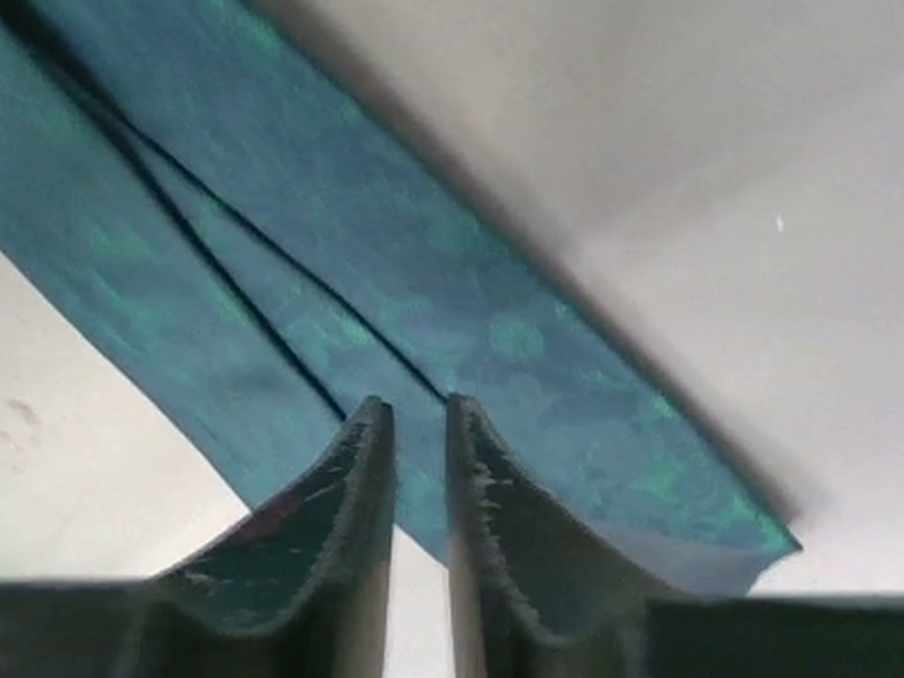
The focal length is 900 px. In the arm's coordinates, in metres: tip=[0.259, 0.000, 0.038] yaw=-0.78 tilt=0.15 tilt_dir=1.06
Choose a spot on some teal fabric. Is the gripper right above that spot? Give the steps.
Teal fabric: at (204, 205)
Where the gripper would land: (426, 315)
Gap right in the picture ~ -0.038 m
Gap up in the picture ~ 0.023 m
Picture right, in the arm's axes = (cos(yaw), sin(yaw)) = (cos(-0.78), sin(-0.78)) = (0.711, -0.703)
Picture up, in the arm's axes = (-sin(yaw), cos(yaw)) = (0.703, 0.711)
Move = gap right * picture right + gap up * picture up = -0.038 * (0.711, -0.703) + 0.023 * (0.703, 0.711) = (-0.011, 0.043) m
Target = tip + move = (0.259, 0.000) + (-0.011, 0.043) = (0.248, 0.043) m
Length of the move = sqrt((-0.011)**2 + 0.043**2) = 0.044 m
Lined up (within 0.02 m)? 0.044 >= 0.02, so no
